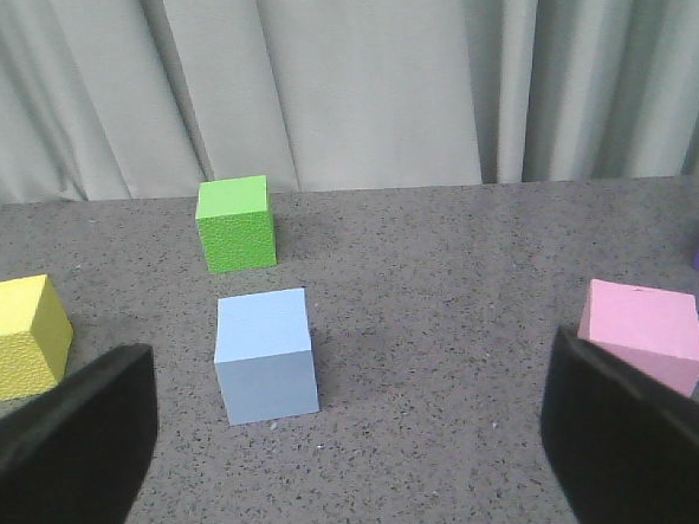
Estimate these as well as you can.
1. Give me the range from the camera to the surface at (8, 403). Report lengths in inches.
The depth is 16.4 in.
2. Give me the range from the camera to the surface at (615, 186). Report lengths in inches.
The depth is 23.5 in.
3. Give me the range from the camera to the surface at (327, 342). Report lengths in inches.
The depth is 17.6 in.
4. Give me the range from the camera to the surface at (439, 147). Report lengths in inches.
The depth is 23.4 in.
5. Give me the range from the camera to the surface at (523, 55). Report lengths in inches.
The depth is 21.3 in.
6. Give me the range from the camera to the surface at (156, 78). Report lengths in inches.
The depth is 21.8 in.
